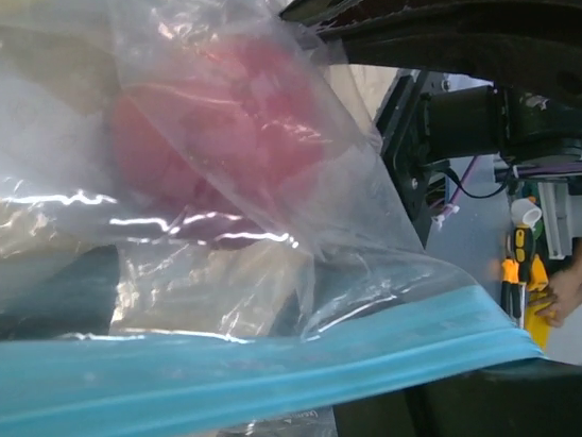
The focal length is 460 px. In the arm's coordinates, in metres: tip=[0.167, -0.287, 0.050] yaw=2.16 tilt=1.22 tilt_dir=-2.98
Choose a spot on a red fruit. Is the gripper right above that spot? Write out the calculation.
Red fruit: at (217, 122)
Going straight down, the gripper lands at: (137, 260)
Gap right in the image ~ 0.021 m
Gap up in the image ~ 0.055 m
Image right, in the arm's axes = (cos(yaw), sin(yaw)) = (cos(2.16), sin(2.16)) = (-0.556, 0.831)
Image up, in the arm's axes = (-sin(yaw), cos(yaw)) = (-0.831, -0.556)
Move = gap right * image right + gap up * image up = 0.021 * (-0.556, 0.831) + 0.055 * (-0.831, -0.556) = (-0.057, -0.013) m
Target = tip + move = (0.167, -0.287) + (-0.057, -0.013) = (0.110, -0.300) m
Distance to move = sqrt((-0.057)**2 + (-0.013)**2) = 0.058 m
Lined up (within 0.02 m)? 0.058 >= 0.02, so no
